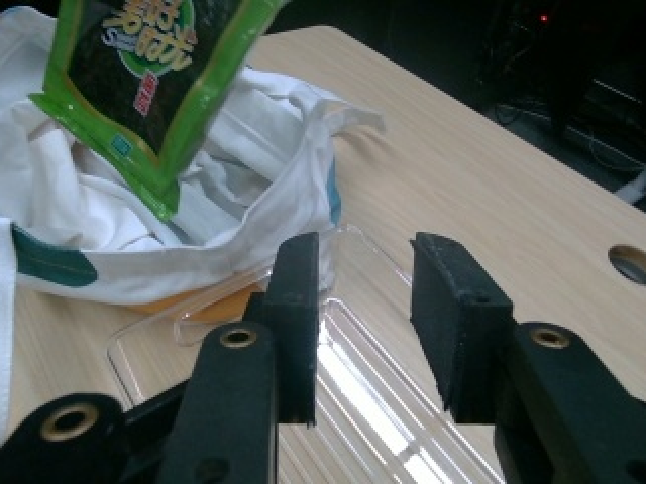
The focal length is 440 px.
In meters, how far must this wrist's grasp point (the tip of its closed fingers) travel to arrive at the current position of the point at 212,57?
0.136

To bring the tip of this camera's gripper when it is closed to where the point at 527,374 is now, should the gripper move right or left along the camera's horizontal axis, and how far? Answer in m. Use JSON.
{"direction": "right", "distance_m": 0.020}

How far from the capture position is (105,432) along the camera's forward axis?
5.6cm

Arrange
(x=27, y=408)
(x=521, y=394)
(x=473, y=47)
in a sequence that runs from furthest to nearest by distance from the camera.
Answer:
(x=473, y=47) → (x=27, y=408) → (x=521, y=394)

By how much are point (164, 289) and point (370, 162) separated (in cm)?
27.2

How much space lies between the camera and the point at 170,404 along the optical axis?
0.066 meters

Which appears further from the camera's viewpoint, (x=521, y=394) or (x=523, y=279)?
(x=523, y=279)

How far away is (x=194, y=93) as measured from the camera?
0.202 meters

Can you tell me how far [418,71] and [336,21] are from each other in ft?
1.172

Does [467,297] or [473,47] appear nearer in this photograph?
[467,297]

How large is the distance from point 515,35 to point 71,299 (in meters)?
1.936

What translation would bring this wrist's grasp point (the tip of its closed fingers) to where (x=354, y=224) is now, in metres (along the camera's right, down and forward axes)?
(0.017, -0.022, 0.275)

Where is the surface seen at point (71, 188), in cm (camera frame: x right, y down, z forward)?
(-20.2, -4.3, 35.3)

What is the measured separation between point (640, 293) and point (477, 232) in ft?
0.470

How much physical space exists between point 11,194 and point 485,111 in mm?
1741

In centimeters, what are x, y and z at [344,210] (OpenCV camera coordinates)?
(1.9, -2.8, 39.8)

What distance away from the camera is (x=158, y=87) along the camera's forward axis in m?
0.210

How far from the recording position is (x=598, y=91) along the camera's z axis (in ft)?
6.109

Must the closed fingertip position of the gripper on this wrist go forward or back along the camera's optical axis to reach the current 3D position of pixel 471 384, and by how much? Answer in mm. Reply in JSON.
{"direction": "back", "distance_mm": 34}

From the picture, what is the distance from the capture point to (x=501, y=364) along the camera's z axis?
7.4cm

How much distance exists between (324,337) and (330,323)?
13 mm

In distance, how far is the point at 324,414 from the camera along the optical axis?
27.1 cm

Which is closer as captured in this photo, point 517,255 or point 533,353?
point 533,353

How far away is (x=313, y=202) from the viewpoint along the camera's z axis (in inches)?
10.84

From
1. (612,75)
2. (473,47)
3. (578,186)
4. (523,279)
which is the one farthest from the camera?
(612,75)

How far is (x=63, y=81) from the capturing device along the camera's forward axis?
235 mm

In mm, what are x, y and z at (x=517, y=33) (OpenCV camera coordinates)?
(784, -842, 1745)
